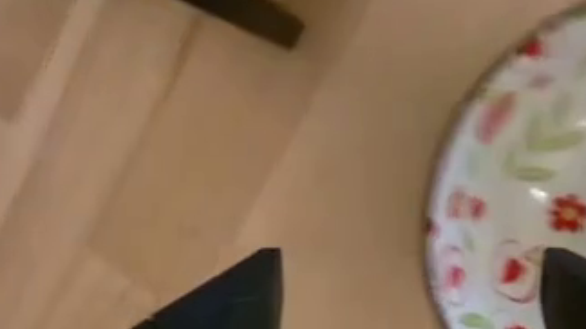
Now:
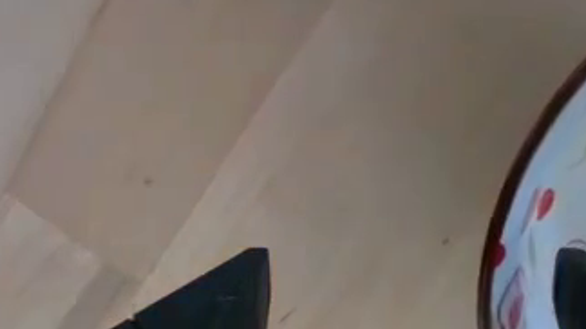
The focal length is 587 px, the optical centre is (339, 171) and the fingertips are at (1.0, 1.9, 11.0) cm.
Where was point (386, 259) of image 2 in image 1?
[372, 275]
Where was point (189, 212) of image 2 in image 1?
[222, 254]
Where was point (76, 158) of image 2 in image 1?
[138, 218]
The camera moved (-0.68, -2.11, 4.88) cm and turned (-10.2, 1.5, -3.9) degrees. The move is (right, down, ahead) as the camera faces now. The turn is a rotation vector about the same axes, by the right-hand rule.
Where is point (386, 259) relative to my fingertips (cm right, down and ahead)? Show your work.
Match in image 1: (372, 275)
Lens distortion: small
Corrected for the turn = (372, 275) rotated by (10.2, -1.5, 3.9) degrees = (353, 171)
Parallax in y = 171 - 259 = -88 px
Pixels from centre = 171 - 171 = 0 px
Depth = (focal length * move down - pixels from centre * move ahead) / parallax = (587 * (-2.11) - 0 * 4.88) / (-88) = (-1238.57 - 0) / (-88) = -1238.57 / (-88) = 14.1 cm
Right of the camera = (x - centre x) * depth / focal length = (386 - 339) * 14.1 / 587 = 1.1 cm
Down from the camera = (y - centre y) * depth / focal length = (259 - 171) * 14.1 / 587 = 2.1 cm
Offset = (right, down, depth) - fingertips = (1.1, 2.1, 14.1) - (1.0, 1.9, 11.0) = (0.1, 0.2, 3.1) cm
Is that point where the fingertips would close? no
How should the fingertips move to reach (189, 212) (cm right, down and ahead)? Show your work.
Match in image 1: (222, 254)
Lens distortion: small
Corrected for the turn = (222, 254) rotated by (10.2, -1.5, 3.9) degrees = (205, 141)
Parallax in y = 141 - 212 = -71 px
Pixels from centre = 141 - 171 = -30 px
Depth = (focal length * move down - pixels from centre * move ahead) / parallax = (587 * (-2.11) - (-30) * 4.88) / (-71) = (-1238.57 - (-146.4)) / (-71) = -1092.17 / (-71) = 15.4 cm
Right of the camera = (x - centre x) * depth / focal length = (189 - 339) * 15.4 / 587 = -3.9 cm
Down from the camera = (y - centre y) * depth / focal length = (212 - 171) * 15.4 / 587 = 1.1 cm
Offset = (right, down, depth) - fingertips = (-3.9, 1.1, 15.4) - (1.0, 1.9, 11.0) = (-4.9, -0.8, 4.4) cm
Is that point where the fingertips would close? no
